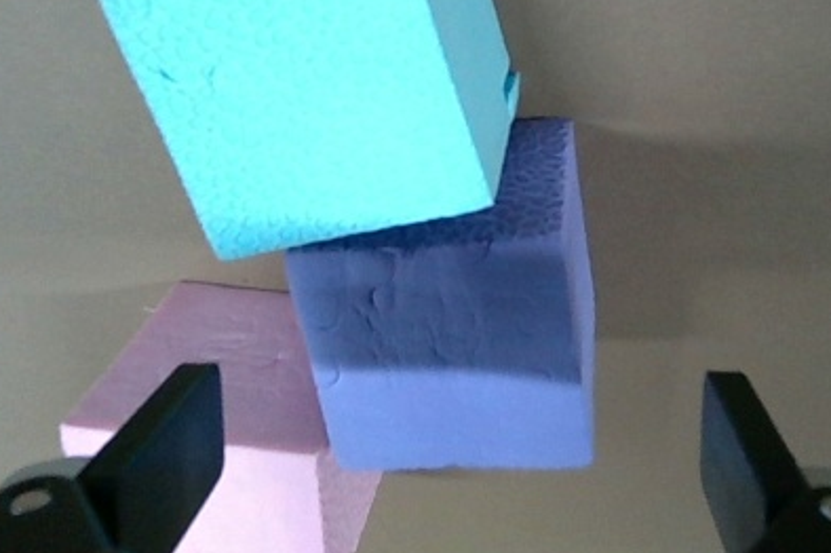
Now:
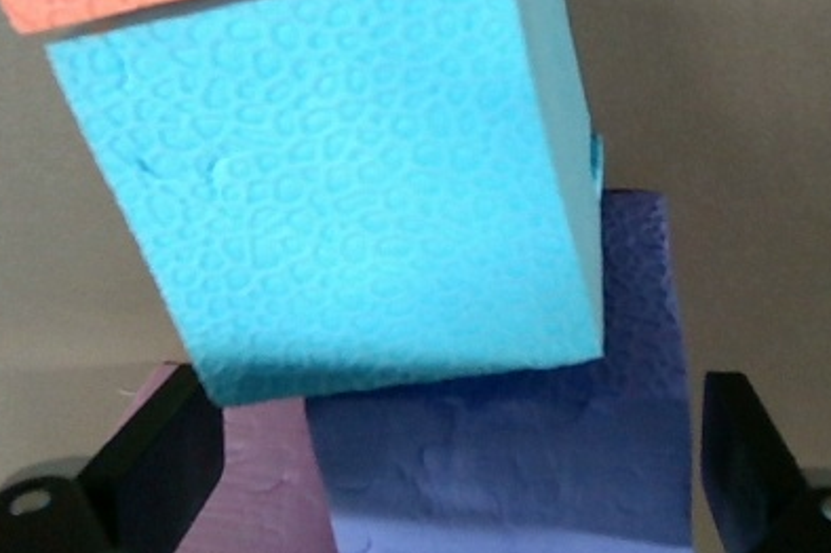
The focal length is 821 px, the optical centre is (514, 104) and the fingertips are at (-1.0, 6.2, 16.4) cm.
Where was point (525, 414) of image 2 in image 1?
[444, 258]
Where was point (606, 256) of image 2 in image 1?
[514, 155]
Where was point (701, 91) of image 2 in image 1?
[595, 36]
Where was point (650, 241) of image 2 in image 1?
[553, 148]
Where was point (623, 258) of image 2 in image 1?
[529, 161]
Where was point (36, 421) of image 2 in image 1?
[76, 336]
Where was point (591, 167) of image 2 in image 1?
[504, 89]
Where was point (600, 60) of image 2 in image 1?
[514, 11]
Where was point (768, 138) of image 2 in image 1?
[650, 73]
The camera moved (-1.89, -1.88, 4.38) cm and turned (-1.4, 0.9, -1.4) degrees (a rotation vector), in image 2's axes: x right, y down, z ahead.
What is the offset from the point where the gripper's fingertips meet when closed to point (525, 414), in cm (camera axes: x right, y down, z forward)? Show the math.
Same point in image 1: (444, 258)
Lens distortion: small
Without the rotation = (444, 258) rotated by (1.4, -0.9, 1.4) degrees = (428, 236)
Shift in y = 236 - 414 = -178 px
Pixels from centre = 236 - 104 = 132 px
Depth = (focal length * move down - pixels from centre * move ahead) / shift = (821 * (-1.88) - 132 * 4.38) / (-178) = (-1543.48 - 578.16) / (-178) = -2121.64 / (-178) = 11.9 cm
Right of the camera = (x - centre x) * depth / focal length = (525 - 514) * 11.9 / 821 = 0.2 cm
Down from the camera = (y - centre y) * depth / focal length = (414 - 104) * 11.9 / 821 = 4.5 cm
From the fingertips = (right, down, depth) - fingertips = (0.2, 4.5, 11.9) - (-1.0, 6.2, 16.4) = (1.2, -1.7, -4.5) cm
Between the fingers? no
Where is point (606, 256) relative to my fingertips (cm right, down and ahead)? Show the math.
Same point in image 1: (514, 155)
Lens distortion: small
Without the rotation = (514, 155) rotated by (1.4, -0.9, 1.4) degrees = (500, 135)
Shift in y = 135 - 256 = -121 px
Pixels from centre = 135 - 104 = 31 px
Depth = (focal length * move down - pixels from centre * move ahead) / shift = (821 * (-1.88) - 31 * 4.38) / (-121) = (-1543.48 - 135.78) / (-121) = -1679.26 / (-121) = 13.9 cm
Right of the camera = (x - centre x) * depth / focal length = (606 - 514) * 13.9 / 821 = 1.6 cm
Down from the camera = (y - centre y) * depth / focal length = (256 - 104) * 13.9 / 821 = 2.6 cm
From the fingertips = (right, down, depth) - fingertips = (1.6, 2.6, 13.9) - (-1.0, 6.2, 16.4) = (2.6, -3.6, -2.5) cm
Between the fingers? no
